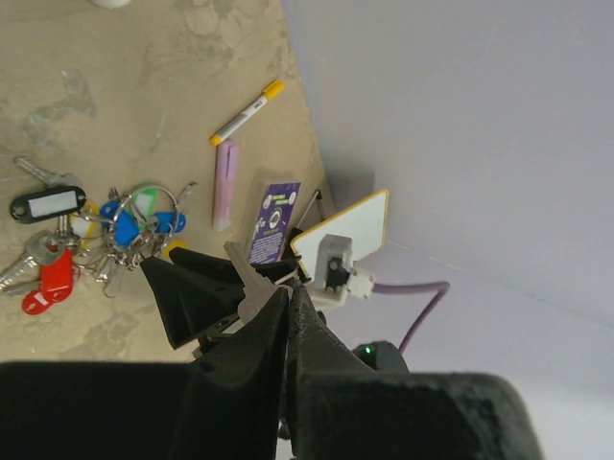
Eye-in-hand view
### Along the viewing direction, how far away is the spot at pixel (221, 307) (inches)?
Approximately 11.7 in.

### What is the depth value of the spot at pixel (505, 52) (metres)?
Approximately 0.373 m.

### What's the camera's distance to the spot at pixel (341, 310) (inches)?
Approximately 38.1 in.

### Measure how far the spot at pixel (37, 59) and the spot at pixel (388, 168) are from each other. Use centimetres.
Approximately 54.6 cm.

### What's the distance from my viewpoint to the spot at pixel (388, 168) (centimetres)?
Approximately 67.9 cm.

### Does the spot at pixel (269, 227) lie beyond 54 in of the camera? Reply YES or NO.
NO.

